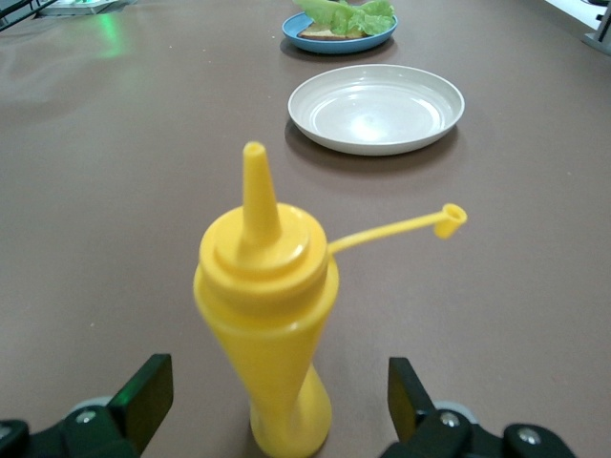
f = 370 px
Q1. Checking: how far is the spot at pixel 470,304 from my camera right now? Answer in a sentence.
A1. Measured from the camera, the spot at pixel 470,304 is 10.1 inches away.

Q2. Checking: how far is the spot at pixel 285,259 from my camera right now? Answer in a sentence.
A2. Measured from the camera, the spot at pixel 285,259 is 3.9 inches away.

Q3. Checking: how far is the spot at pixel 110,192 from my camera right now? Answer in a sentence.
A3. Measured from the camera, the spot at pixel 110,192 is 14.9 inches away.

Q4. Checking: how far is the spot at pixel 488,320 from my camera right now? Answer in a sentence.
A4. Measured from the camera, the spot at pixel 488,320 is 9.7 inches away.

